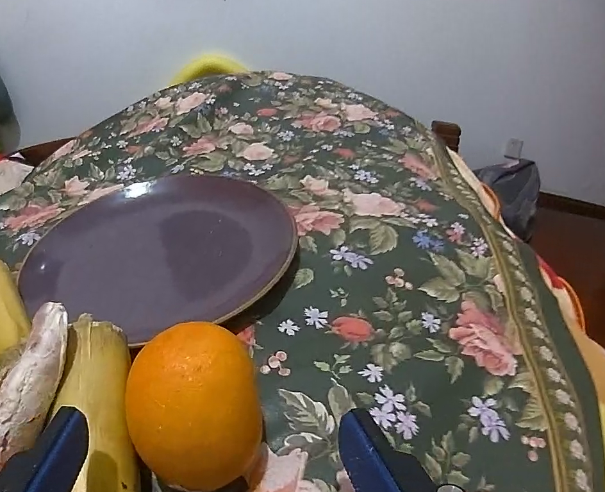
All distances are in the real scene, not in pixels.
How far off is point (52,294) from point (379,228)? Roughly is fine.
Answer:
Best guess: 9 in.
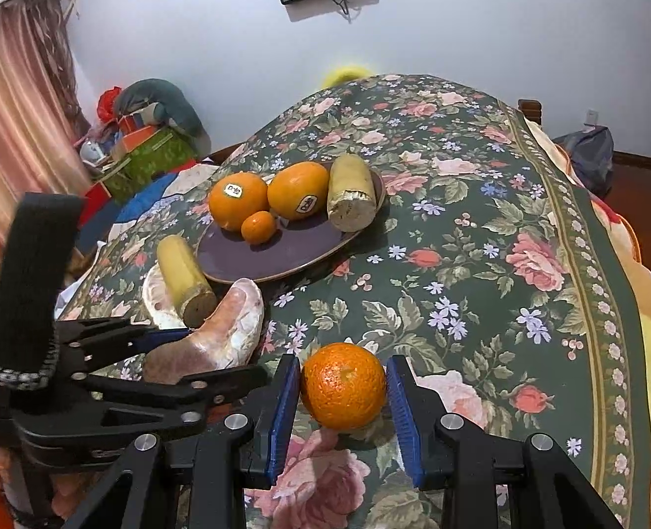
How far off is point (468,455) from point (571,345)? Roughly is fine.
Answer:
Best guess: 6 in.
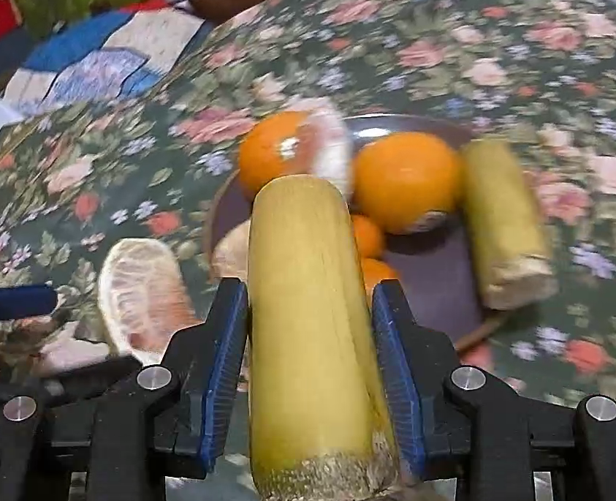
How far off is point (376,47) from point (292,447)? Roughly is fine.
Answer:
Best guess: 16 in.
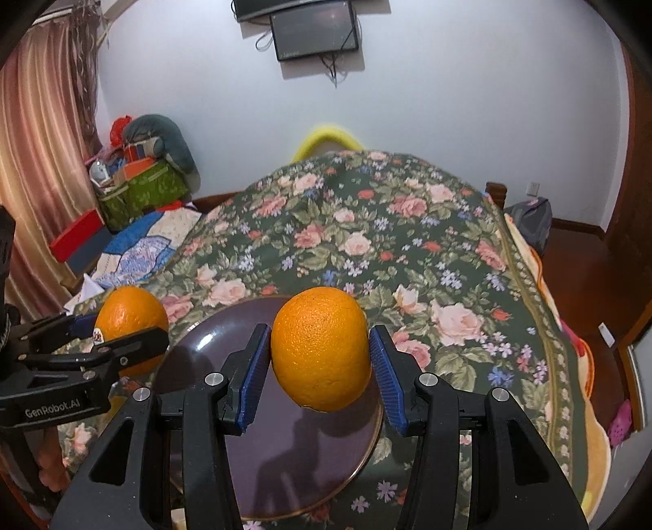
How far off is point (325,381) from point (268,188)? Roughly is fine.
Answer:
Best guess: 18 in.
